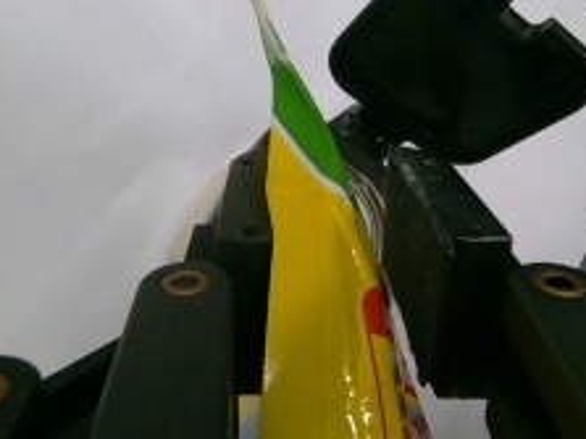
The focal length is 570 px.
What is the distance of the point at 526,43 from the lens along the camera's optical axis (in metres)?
0.172

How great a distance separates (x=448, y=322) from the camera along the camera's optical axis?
0.082 metres

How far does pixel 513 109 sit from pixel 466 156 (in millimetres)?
31

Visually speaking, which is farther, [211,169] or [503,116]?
[211,169]

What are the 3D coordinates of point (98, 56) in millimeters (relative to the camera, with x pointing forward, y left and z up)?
(274, 96, 80)

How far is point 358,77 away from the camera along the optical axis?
209mm

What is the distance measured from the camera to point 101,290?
0.842ft

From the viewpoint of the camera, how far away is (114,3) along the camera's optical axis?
282mm

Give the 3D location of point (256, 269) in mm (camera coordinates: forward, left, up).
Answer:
(83, 5, -7)

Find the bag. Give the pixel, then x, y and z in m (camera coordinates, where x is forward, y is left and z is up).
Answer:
(319,306), at (0.091, -0.004, -0.014)

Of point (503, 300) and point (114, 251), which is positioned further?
point (114, 251)

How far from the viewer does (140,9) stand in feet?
0.942

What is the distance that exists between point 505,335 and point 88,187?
0.223m

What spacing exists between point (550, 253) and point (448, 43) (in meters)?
0.228

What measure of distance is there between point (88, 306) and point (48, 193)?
0.054 metres

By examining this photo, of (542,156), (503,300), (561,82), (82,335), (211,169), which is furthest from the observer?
(542,156)

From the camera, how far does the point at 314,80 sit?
321 millimetres

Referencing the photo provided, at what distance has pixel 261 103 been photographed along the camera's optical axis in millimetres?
305
